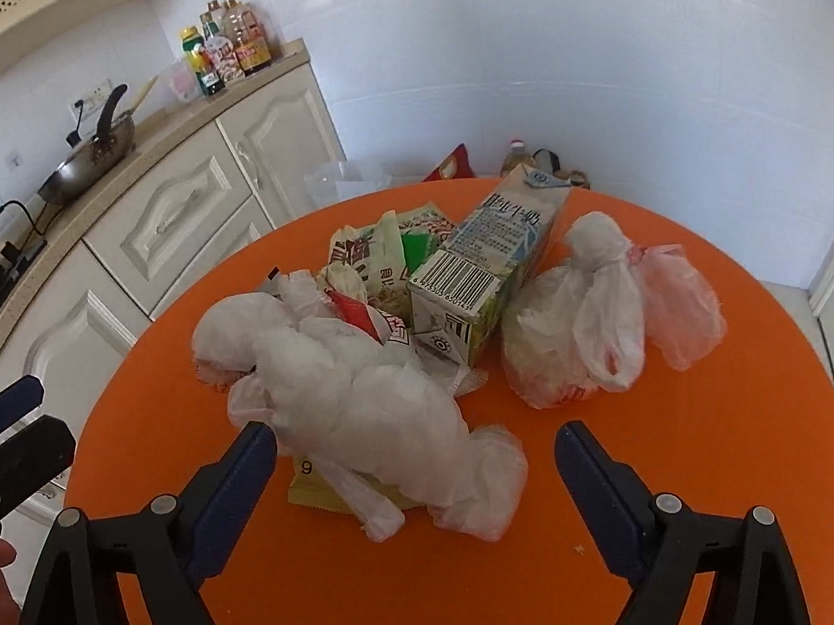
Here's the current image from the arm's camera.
Check whether the width of the cardboard box at [464, 286] is under 0.06 metres.
1) No
2) Yes
Answer:
2
How far from the camera would you say the cardboard box at [464, 286] is?
1) 0.170 metres
2) 0.082 metres
3) 0.040 metres
4) 0.352 metres
Answer:
1
